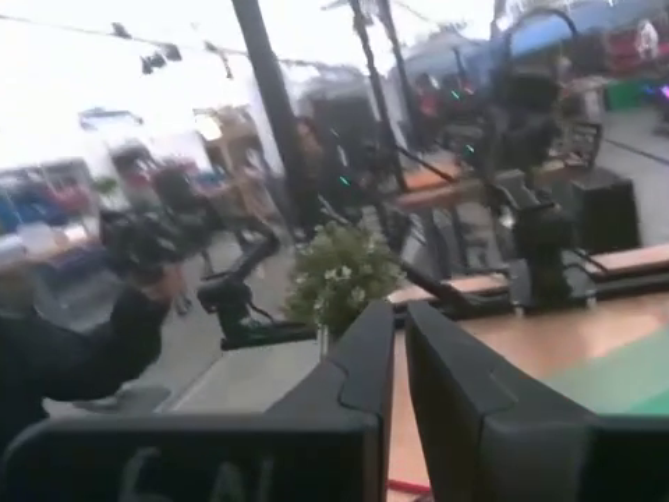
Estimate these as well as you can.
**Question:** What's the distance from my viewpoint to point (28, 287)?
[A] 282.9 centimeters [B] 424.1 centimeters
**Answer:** [A]

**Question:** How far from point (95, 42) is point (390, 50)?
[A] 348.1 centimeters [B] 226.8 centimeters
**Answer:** [B]

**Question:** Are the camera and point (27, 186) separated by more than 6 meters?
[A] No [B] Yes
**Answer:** [A]

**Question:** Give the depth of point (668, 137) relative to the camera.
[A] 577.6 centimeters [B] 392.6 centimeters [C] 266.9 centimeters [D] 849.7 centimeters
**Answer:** [B]

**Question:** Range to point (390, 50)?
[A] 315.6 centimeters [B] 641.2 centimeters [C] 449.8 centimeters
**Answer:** [A]

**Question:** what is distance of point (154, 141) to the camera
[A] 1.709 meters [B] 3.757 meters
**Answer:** [B]

